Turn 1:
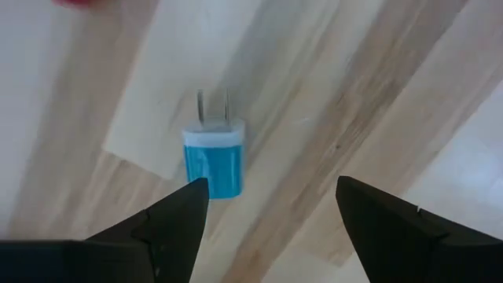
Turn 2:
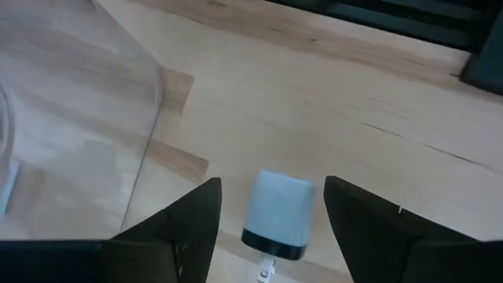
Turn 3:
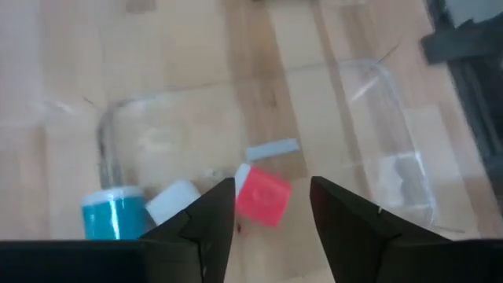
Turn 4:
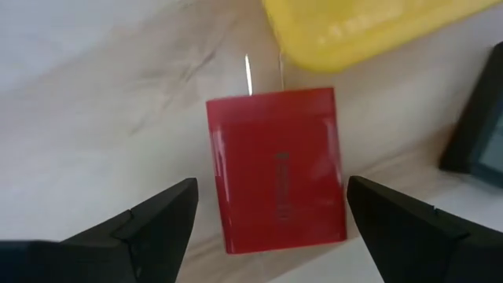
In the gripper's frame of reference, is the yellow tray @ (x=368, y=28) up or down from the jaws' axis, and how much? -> up by 6.0 centimetres
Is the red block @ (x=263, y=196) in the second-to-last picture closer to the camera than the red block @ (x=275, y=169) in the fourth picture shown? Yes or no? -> no
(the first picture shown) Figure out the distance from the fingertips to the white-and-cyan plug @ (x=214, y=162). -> 3.1 centimetres
